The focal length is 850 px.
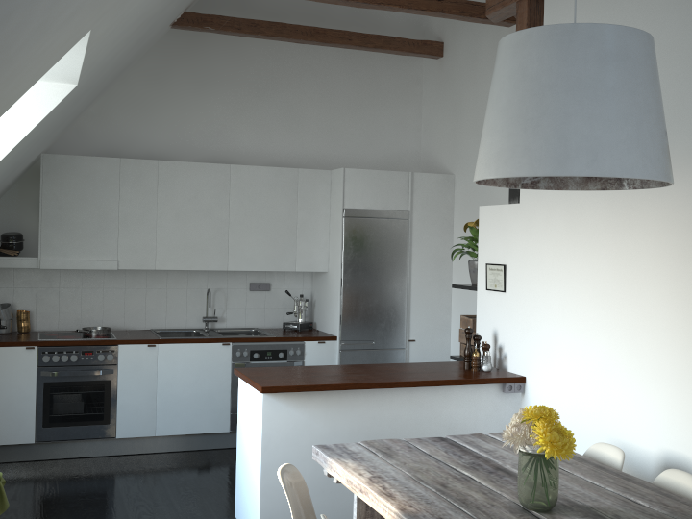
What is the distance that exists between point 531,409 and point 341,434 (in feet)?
6.82

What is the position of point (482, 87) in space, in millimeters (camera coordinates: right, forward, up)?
(1166, 7191, 1461)

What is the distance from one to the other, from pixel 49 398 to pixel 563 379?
3905 millimetres

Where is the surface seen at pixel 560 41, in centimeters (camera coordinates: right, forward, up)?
(70, 275, 71)

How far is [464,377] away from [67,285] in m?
3.76

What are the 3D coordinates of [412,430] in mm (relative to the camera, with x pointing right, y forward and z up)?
(399, 5087, -1016)

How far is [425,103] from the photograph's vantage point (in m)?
8.29

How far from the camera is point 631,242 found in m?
4.33

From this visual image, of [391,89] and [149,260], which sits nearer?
[149,260]

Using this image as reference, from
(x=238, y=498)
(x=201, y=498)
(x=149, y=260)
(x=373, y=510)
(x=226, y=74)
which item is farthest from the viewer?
(x=226, y=74)

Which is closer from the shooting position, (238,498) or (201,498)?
(238,498)

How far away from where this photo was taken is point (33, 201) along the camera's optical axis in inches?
283

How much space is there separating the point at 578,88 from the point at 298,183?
490 cm

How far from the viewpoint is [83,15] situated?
3135 mm

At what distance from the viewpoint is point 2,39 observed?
7.73 ft

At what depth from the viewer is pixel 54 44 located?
10.3ft

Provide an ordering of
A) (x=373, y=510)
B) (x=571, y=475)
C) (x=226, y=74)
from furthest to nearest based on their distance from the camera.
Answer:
(x=226, y=74) > (x=373, y=510) > (x=571, y=475)

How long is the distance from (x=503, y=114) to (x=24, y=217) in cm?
538

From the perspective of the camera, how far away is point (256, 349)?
709 centimetres

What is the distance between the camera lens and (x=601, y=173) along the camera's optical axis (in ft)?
8.77

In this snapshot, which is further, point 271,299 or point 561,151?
point 271,299

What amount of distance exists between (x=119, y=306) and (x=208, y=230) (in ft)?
3.44

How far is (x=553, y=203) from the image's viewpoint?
5020mm
